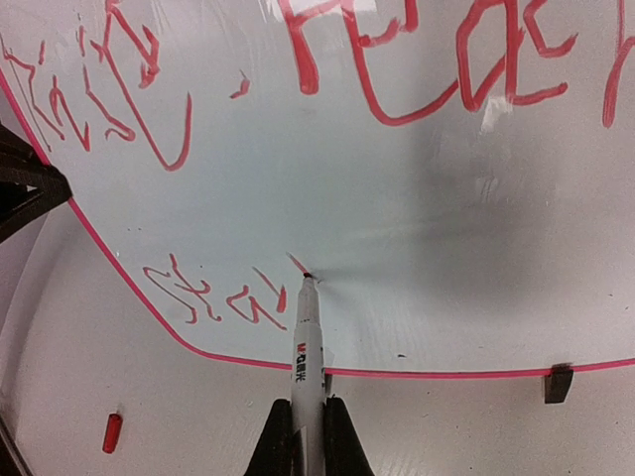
Could you figure out which of pixel (24, 303) and pixel (235, 112) is farther away? Answer in a sentence.
=> From the camera's viewpoint, the farther of pixel (24, 303) and pixel (235, 112) is pixel (24, 303).
Could you figure out which of pixel (162, 37) and pixel (74, 182) is farther away? Answer in a sentence.
=> From the camera's viewpoint, the farther of pixel (162, 37) and pixel (74, 182) is pixel (74, 182).
Could you figure out which of pixel (388, 188) and pixel (529, 149) is farther away? Answer in a sentence.
=> From the camera's viewpoint, the farther of pixel (388, 188) and pixel (529, 149) is pixel (388, 188).
Can you tell how far pixel (539, 172) is from the camera in centimetres? Answer in a sentence.
=> From the lens, pixel (539, 172) is about 8.7cm away.
Between pixel (539, 172) and pixel (162, 37), how far is it in centimetres? Answer in a sentence.
=> The straight-line distance between pixel (162, 37) and pixel (539, 172) is 12.4cm.
